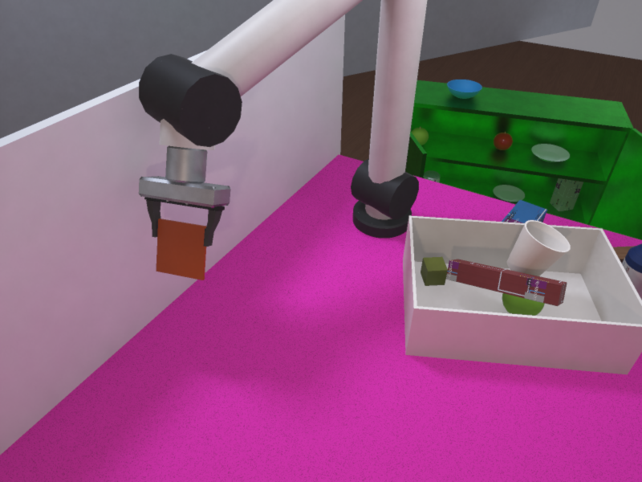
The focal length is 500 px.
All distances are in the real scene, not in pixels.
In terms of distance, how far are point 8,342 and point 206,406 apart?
30.2cm

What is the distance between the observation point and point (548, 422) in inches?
30.92

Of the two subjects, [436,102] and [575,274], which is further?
[436,102]

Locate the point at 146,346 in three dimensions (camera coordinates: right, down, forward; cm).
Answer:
(-31.6, 19.1, 89.9)

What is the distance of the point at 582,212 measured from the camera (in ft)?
7.154

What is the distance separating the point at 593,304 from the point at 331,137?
2.522 ft

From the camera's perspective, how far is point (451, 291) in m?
1.010

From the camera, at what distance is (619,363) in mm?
841

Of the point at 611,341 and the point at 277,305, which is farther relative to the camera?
the point at 277,305

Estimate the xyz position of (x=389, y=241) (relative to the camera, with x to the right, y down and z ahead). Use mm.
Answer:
(158, 1, 1140)

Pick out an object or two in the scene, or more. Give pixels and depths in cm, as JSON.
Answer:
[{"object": "block", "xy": [433, 271], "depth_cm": 99.7}, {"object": "tile", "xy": [180, 249], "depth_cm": 78.3}, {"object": "cup", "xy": [535, 252], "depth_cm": 88.4}, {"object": "box", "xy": [507, 281], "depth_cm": 88.3}]

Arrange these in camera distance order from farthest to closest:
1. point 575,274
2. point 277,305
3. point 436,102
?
point 436,102
point 575,274
point 277,305

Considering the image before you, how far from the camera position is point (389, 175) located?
1.071m

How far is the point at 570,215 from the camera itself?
216.1cm

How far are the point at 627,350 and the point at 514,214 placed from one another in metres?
0.367

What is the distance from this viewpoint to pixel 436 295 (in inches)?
39.39

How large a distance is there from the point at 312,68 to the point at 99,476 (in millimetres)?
925

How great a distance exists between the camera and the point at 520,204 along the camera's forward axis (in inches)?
43.86
